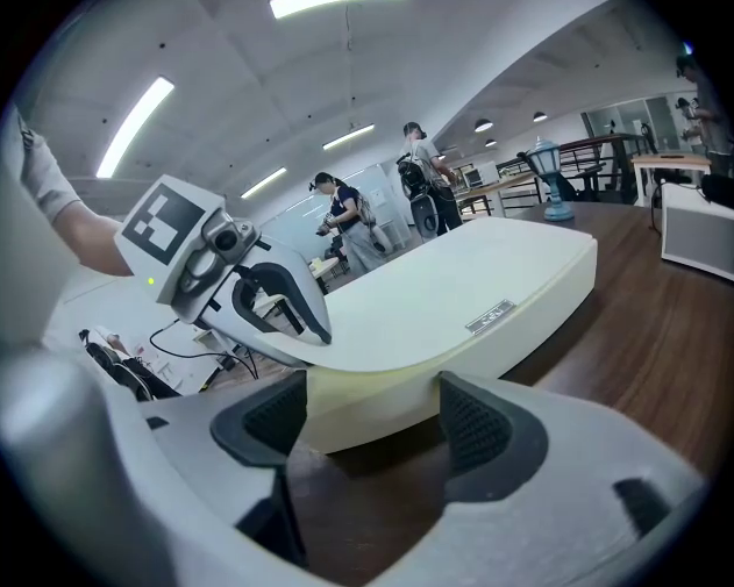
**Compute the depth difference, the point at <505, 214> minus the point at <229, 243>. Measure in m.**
2.34 m

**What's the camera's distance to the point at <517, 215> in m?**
2.31 m

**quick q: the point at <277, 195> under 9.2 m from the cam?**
Yes

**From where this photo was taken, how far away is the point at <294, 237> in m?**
4.78 m

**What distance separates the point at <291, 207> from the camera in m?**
4.47 m

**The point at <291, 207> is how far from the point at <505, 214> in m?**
5.16 m

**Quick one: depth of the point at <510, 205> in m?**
2.33 m

